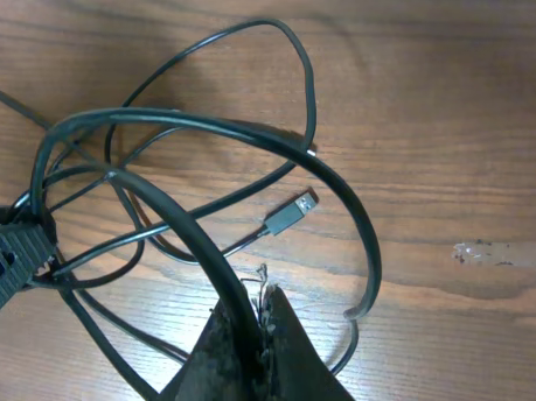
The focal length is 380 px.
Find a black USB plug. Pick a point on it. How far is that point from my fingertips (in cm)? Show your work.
Where the fingertips would meet: pixel (245, 328), depth ≈ 9.5 cm
Black USB plug: pixel (290, 213), depth ≈ 28.1 cm
Forward = object depth − fingertip depth = 28.1 − 9.5 = 18.6 cm
Right of the fingertips ≈ 3.2 cm
Down from the fingertips ≈ -1.7 cm
Total distance = √(forward² + right² + down²) = √(18.6² + 3.2² + (-1.7)²) = 18.9 cm
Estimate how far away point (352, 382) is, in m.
0.272
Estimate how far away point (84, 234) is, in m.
0.320
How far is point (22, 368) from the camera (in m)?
0.330
